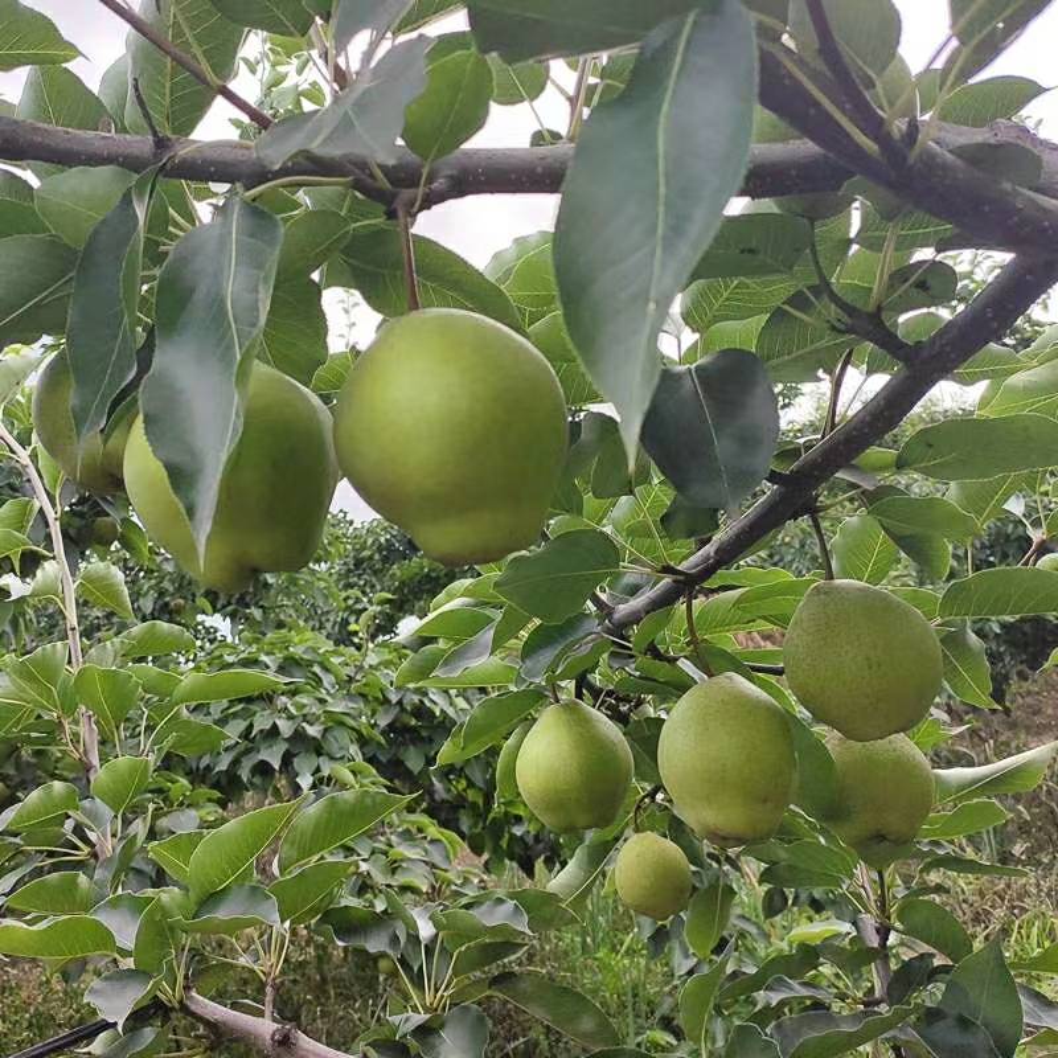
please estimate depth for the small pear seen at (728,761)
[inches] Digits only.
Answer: 28.7
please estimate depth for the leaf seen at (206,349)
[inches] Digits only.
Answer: 19.5
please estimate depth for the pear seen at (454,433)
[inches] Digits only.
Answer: 20.7
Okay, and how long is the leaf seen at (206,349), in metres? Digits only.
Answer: 0.107
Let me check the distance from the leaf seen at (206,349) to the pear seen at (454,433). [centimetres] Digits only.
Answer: 8.3
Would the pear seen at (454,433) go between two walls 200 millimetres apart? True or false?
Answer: True.
